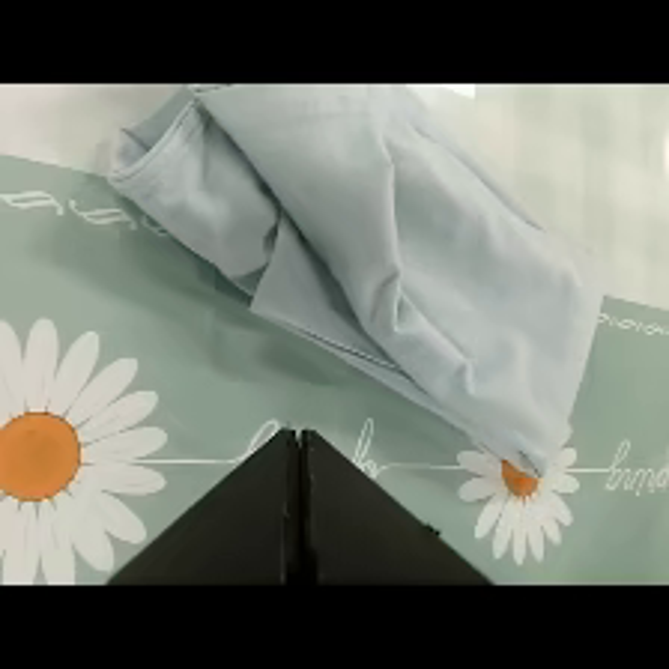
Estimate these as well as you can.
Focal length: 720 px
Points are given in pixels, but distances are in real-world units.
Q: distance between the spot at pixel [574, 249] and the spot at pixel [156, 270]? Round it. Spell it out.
Thirty-five centimetres.
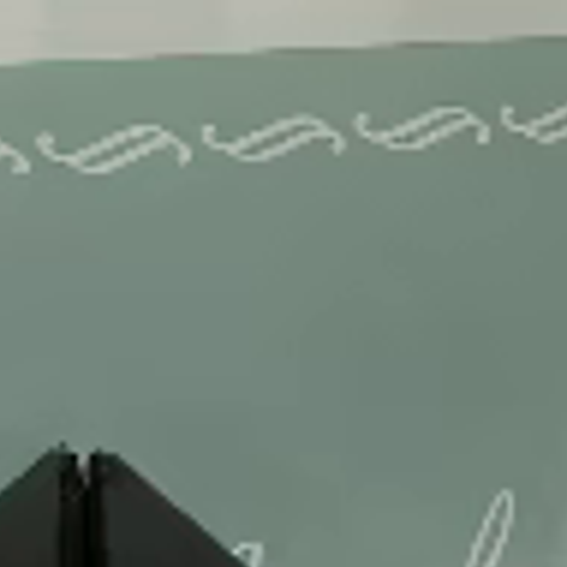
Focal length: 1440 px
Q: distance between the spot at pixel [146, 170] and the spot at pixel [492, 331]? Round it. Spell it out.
Ten centimetres.
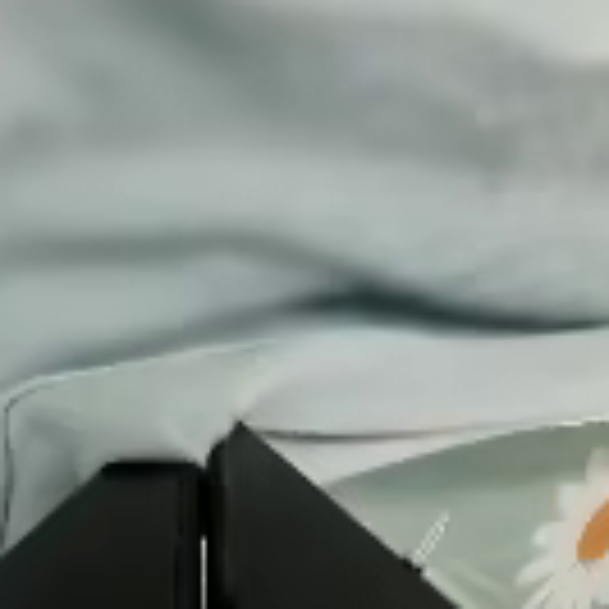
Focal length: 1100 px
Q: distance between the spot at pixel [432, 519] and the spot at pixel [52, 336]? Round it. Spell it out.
Twenty-one centimetres.
